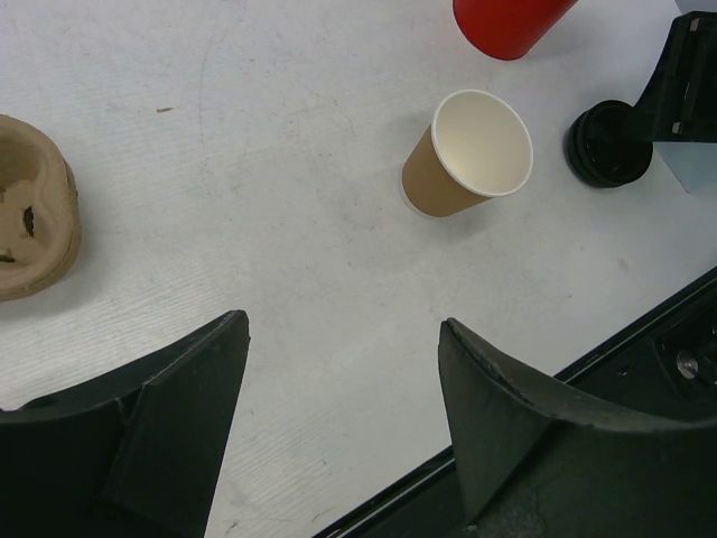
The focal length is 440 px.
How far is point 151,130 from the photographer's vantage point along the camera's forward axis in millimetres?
342

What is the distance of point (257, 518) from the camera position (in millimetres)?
309

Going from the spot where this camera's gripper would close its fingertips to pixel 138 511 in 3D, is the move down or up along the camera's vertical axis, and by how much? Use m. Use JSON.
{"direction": "down", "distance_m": 0.026}

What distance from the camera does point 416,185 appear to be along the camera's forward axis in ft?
1.22

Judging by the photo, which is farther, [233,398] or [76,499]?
[233,398]

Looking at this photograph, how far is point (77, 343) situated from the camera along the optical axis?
0.972 ft

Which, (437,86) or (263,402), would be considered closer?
(263,402)

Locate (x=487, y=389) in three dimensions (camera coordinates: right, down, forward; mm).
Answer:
(27, 24, 91)

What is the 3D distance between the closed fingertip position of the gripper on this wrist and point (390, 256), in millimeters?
242

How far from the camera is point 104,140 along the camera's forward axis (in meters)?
0.33

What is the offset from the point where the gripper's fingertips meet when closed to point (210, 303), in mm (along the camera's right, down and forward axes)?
(-104, 5, 180)

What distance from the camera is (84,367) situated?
29.5 cm

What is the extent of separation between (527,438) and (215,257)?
0.994 ft

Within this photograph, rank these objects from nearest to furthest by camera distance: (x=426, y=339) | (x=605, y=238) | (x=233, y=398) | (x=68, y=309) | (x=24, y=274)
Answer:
(x=233, y=398)
(x=24, y=274)
(x=68, y=309)
(x=426, y=339)
(x=605, y=238)

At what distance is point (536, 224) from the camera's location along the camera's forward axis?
0.45 m

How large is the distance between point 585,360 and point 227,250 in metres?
0.35

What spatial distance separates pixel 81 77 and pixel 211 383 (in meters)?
0.33

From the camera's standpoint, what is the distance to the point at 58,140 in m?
0.32

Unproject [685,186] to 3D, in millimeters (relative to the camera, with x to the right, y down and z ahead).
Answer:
(404, -107, 534)

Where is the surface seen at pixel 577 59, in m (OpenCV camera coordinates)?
(0.265, -0.256, 0.521)

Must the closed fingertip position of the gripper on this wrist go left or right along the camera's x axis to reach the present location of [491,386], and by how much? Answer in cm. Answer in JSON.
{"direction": "right", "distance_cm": 3.2}

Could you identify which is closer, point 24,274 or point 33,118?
point 24,274

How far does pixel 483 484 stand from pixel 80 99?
0.38 metres

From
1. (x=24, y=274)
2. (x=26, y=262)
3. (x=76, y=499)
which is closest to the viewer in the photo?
(x=76, y=499)

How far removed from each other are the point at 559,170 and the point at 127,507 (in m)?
0.50

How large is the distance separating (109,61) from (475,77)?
345mm

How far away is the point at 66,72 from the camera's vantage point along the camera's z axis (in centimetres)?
33.1
